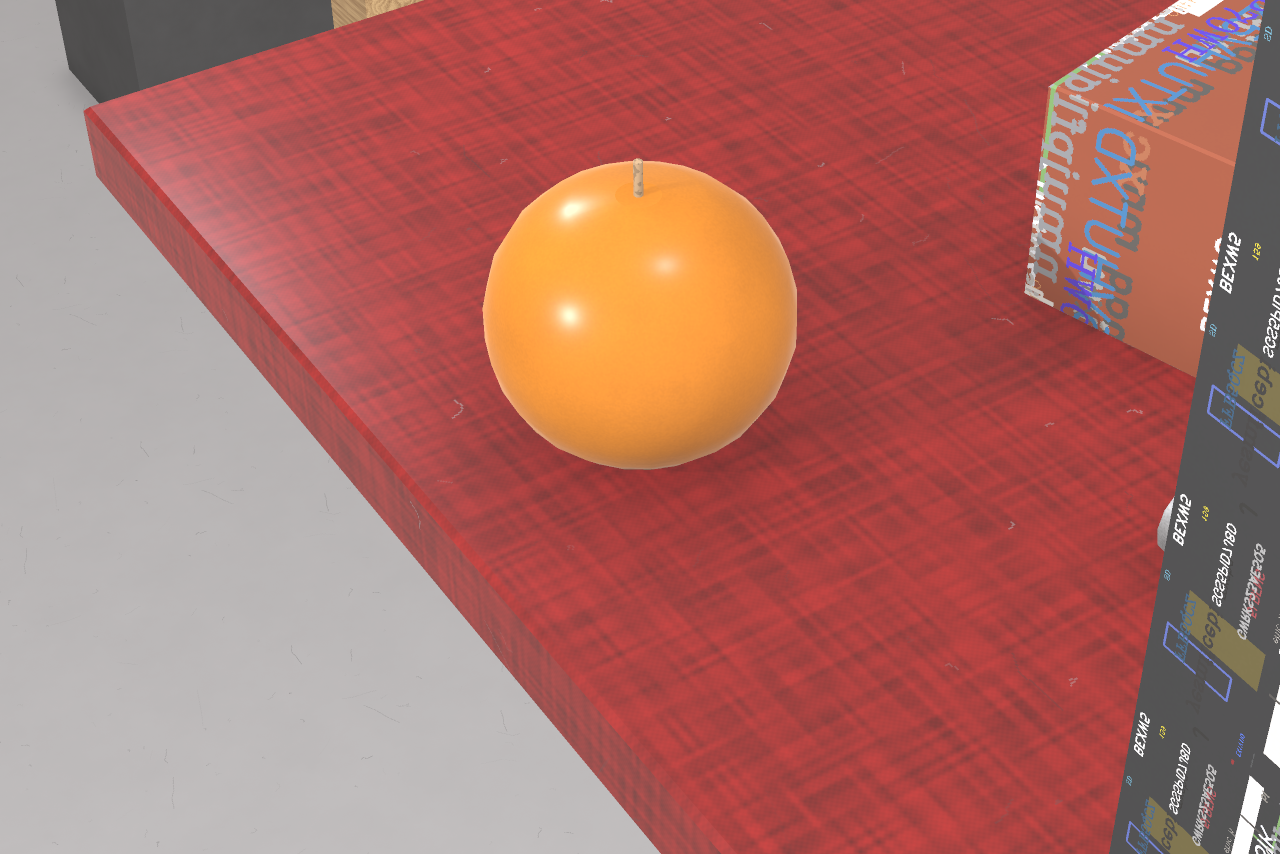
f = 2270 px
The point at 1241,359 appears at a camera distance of 36.5 cm.
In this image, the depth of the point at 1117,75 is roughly 63.0 cm.
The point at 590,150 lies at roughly 73.7 cm from the camera.
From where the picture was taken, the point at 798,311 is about 66.9 cm away.
